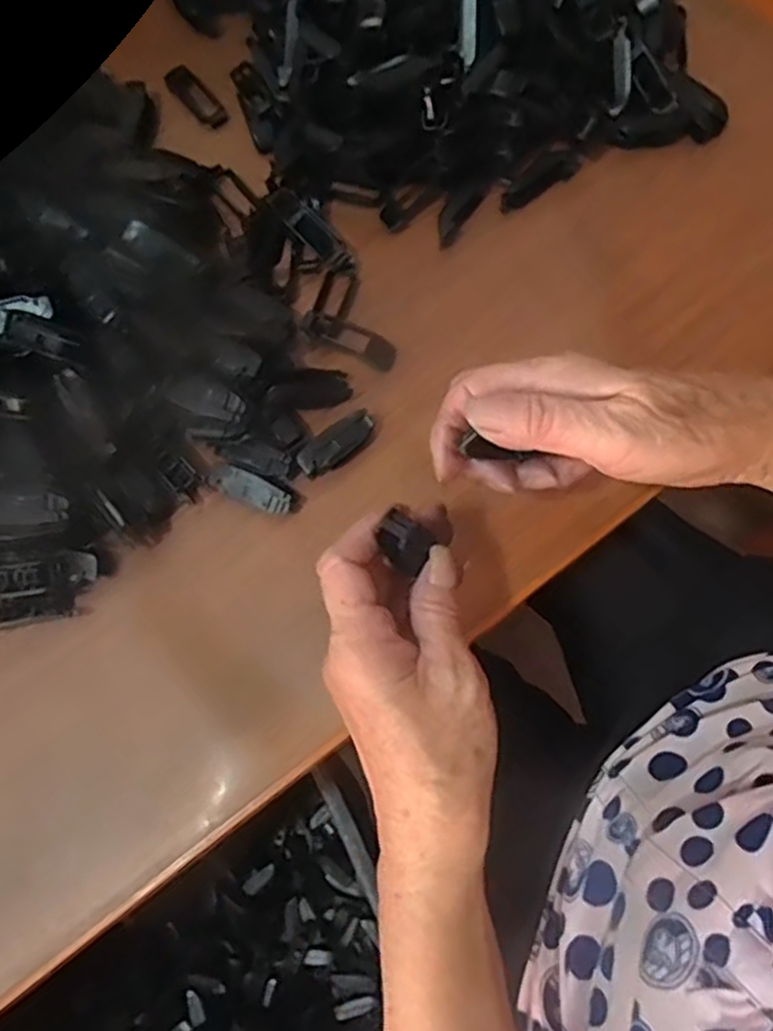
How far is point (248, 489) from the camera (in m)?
0.39
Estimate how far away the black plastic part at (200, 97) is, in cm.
48.4
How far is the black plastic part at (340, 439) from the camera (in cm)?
40.3
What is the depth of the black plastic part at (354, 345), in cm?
41.5
